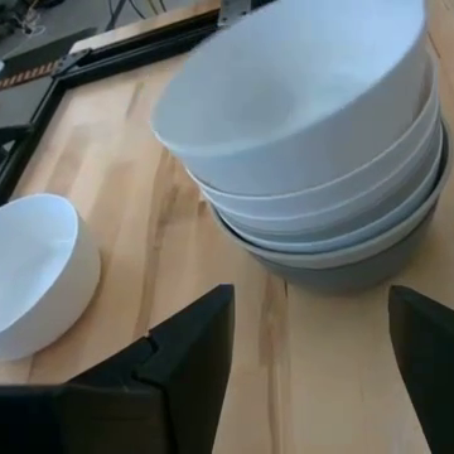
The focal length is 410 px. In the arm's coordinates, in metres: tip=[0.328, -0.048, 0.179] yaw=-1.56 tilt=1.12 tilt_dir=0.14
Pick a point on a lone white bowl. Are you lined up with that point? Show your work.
Lone white bowl: pixel (0, 284)
Going straight down, the gripper lands: below the image
Error right in the image: about -0.338 m
Error up in the image: about 0.177 m
Image right, in the arm's axes = (cos(yaw), sin(yaw)) = (cos(-1.56), sin(-1.56)) = (0.011, -1.000)
Image up, in the arm's axes = (-sin(yaw), cos(yaw)) = (1.000, 0.011)
Move = error right * image right + error up * image up = -0.338 * (0.011, -1.000) + 0.177 * (1.000, 0.011) = (0.173, 0.340) m
Target = tip + move = (0.328, -0.048) + (0.173, 0.340) = (0.501, 0.292) m
Length of the move = sqrt(0.173^2 + 0.340^2) = 0.381 m
Lined up (within 0.02 m)? 0.381 >= 0.02, so no
